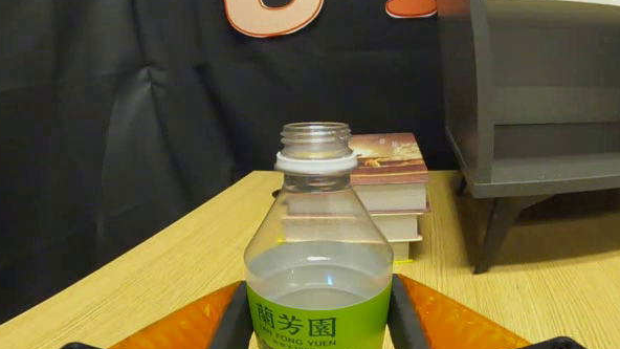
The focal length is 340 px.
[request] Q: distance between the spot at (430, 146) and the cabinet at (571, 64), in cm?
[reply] 38.3 cm
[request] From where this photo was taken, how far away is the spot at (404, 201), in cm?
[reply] 37.8 cm
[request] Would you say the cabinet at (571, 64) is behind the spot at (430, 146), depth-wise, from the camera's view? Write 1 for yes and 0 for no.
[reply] 0
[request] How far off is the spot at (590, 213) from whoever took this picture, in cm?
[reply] 38.8 cm
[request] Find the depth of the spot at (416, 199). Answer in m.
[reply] 0.373 m
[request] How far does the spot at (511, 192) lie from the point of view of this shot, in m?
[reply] 0.276 m
